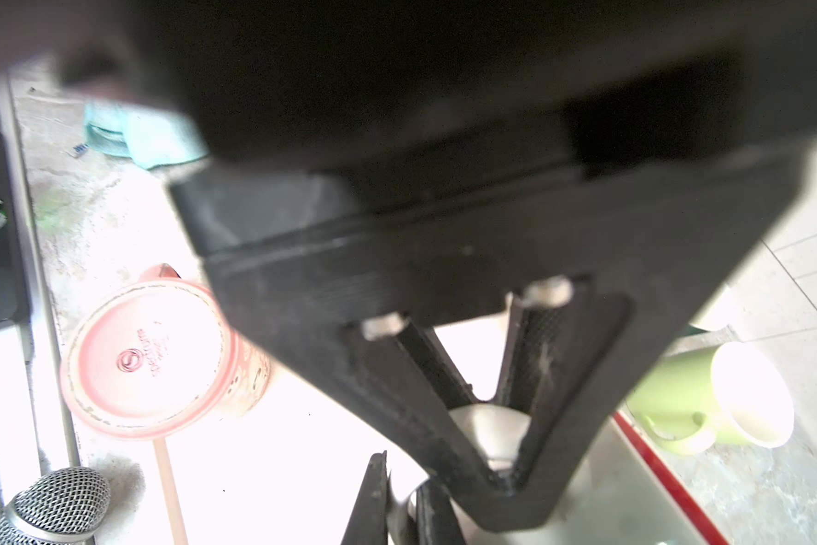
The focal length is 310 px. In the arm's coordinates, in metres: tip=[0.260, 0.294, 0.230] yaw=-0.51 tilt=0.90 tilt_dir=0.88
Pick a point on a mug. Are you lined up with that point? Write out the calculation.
Mug: at (716, 394)
Going straight down, the gripper lands at: (400, 467)
Gap right in the picture ~ 0.299 m
Gap up in the picture ~ 0.037 m
Picture right, in the arm's axes = (cos(yaw), sin(yaw)) = (cos(-0.51), sin(-0.51)) = (0.873, -0.488)
Picture up, in the arm's axes = (-sin(yaw), cos(yaw)) = (0.488, 0.873)
Move = gap right * picture right + gap up * picture up = 0.299 * (0.873, -0.488) + 0.037 * (0.488, 0.873) = (0.279, -0.114) m
Target = tip + move = (0.260, 0.294) + (0.279, -0.114) = (0.539, 0.180) m
Distance to move = sqrt(0.279**2 + (-0.114)**2) = 0.301 m
Lined up (within 0.02 m)? 0.301 >= 0.02, so no
